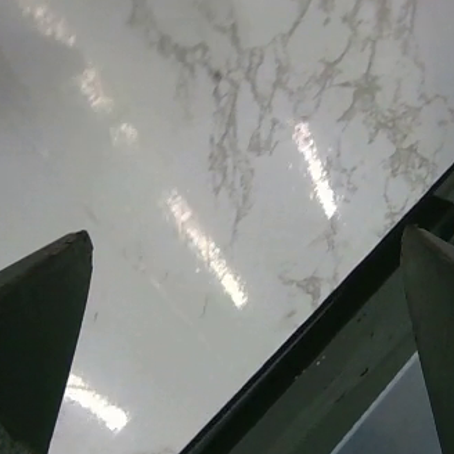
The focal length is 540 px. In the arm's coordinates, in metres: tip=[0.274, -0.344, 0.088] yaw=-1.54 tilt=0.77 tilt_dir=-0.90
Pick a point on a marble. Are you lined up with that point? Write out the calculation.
Marble: pixel (176, 49)
Spot straight below the gripper: (112, 150)
Gap right in the image ≈ 0.030 m
Gap up in the image ≈ 0.035 m
Image right, in the arm's axes = (cos(yaw), sin(yaw)) = (cos(-1.54), sin(-1.54)) = (0.031, -1.000)
Image up, in the arm's axes = (-sin(yaw), cos(yaw)) = (1.000, 0.031)
Move = gap right · image right + gap up · image up = 0.030 · (0.031, -1.000) + 0.035 · (1.000, 0.031) = (0.036, -0.029) m
Target = tip + move = (0.274, -0.344) + (0.036, -0.029) = (0.310, -0.373) m
Length of the move = √(0.036² + (-0.029)²) = 0.046 m
Lined up (within 0.02 m)? 0.046 ≥ 0.02, so no
